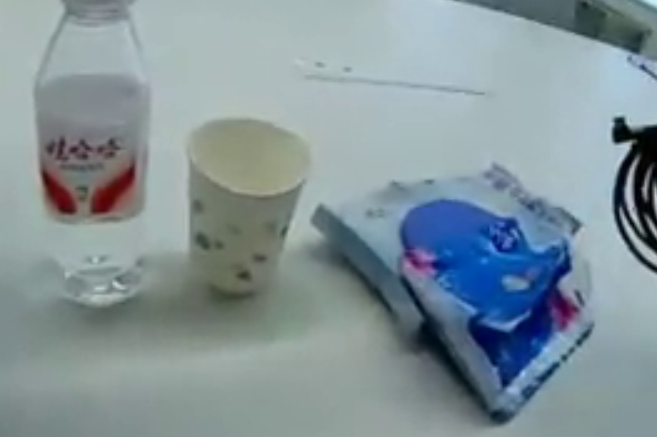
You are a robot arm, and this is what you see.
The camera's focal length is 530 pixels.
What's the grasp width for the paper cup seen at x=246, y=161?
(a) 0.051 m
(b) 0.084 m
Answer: (a) 0.051 m
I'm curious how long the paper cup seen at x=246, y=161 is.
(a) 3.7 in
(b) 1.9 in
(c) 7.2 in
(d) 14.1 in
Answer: (a) 3.7 in
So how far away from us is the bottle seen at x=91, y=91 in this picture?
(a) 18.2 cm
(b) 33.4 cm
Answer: (a) 18.2 cm
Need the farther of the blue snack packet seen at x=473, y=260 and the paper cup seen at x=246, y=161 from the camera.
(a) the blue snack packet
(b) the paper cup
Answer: (a) the blue snack packet
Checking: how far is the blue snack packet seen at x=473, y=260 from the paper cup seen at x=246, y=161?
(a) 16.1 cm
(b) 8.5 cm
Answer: (a) 16.1 cm
